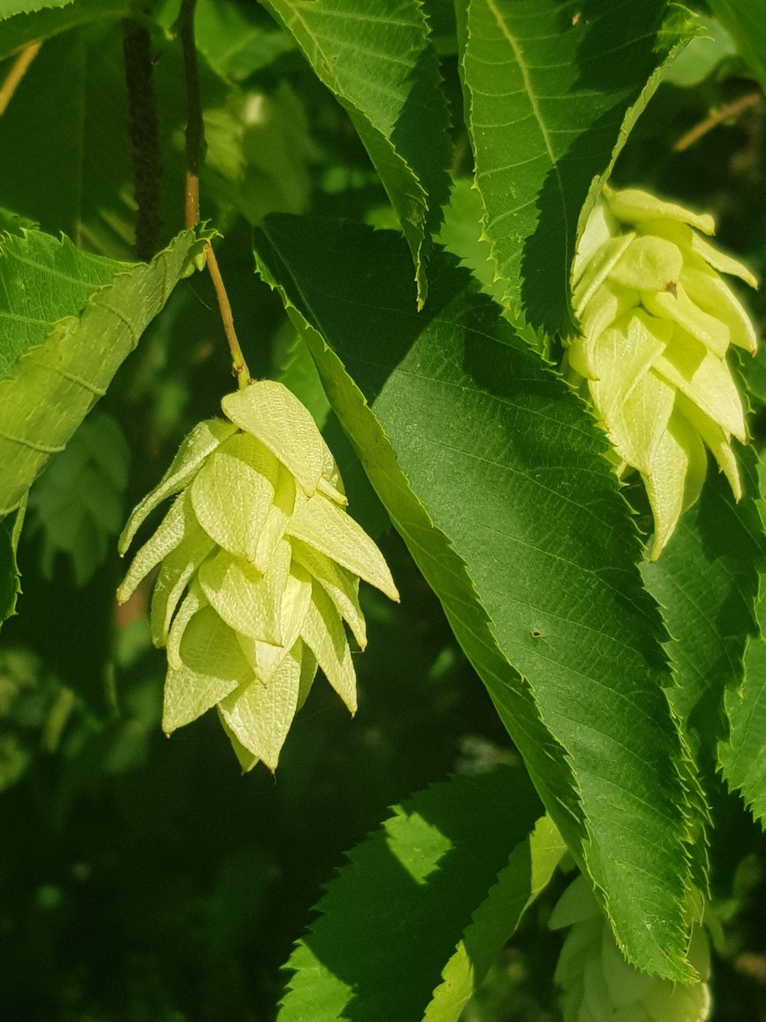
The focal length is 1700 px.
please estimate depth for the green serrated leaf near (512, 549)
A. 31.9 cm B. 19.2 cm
B
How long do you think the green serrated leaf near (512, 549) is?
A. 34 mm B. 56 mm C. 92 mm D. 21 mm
C
